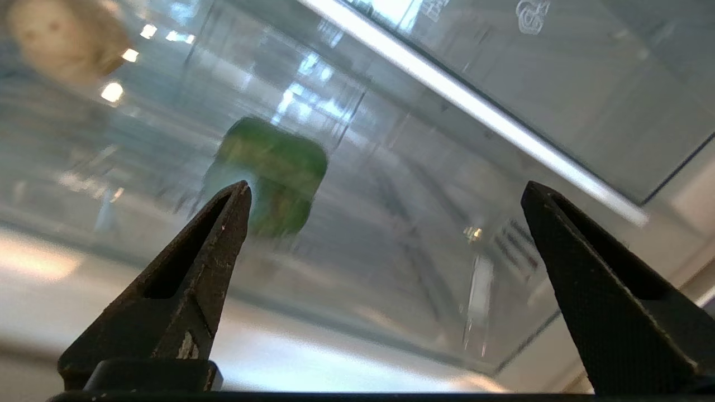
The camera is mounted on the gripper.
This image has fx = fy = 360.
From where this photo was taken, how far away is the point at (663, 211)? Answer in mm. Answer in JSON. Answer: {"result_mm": 235}
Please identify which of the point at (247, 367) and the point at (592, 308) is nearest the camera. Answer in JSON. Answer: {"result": "point at (592, 308)"}
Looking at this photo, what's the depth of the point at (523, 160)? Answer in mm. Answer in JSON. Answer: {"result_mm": 238}
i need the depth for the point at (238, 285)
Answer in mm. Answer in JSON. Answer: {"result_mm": 223}
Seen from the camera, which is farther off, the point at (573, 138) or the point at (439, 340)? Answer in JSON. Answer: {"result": "point at (439, 340)"}
